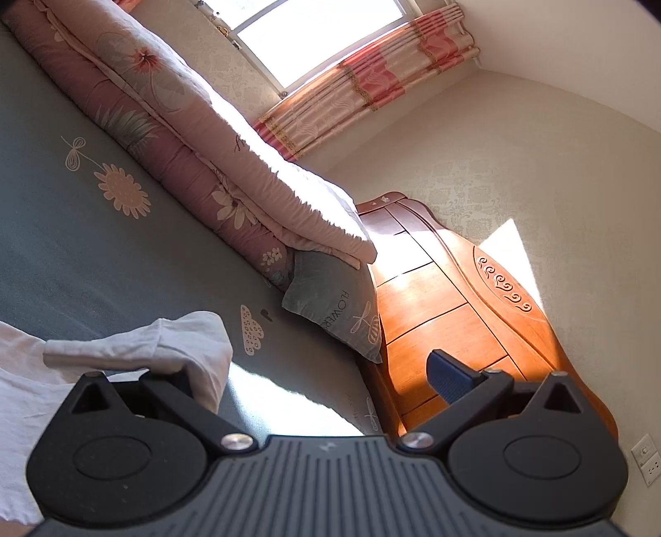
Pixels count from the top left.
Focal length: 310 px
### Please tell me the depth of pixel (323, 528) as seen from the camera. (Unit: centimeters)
3.7

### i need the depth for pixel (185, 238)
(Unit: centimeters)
61.3

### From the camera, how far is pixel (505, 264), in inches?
44.6

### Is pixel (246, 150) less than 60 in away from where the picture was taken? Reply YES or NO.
YES

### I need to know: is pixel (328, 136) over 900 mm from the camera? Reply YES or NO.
YES

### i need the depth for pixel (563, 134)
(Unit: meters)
1.224

